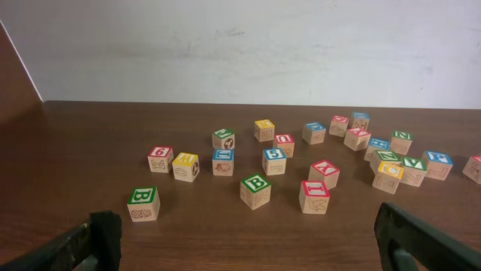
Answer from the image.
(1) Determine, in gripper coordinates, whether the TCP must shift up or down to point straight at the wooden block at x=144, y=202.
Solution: down
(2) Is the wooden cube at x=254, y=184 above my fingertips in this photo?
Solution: yes
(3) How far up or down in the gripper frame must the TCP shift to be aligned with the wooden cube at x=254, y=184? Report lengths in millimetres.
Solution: down 126
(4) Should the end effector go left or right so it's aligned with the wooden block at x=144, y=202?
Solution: left
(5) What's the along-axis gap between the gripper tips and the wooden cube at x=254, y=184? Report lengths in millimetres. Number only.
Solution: 189
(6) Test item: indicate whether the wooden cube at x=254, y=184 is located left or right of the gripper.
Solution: right
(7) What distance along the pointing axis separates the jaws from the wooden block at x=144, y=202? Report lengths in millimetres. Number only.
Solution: 156
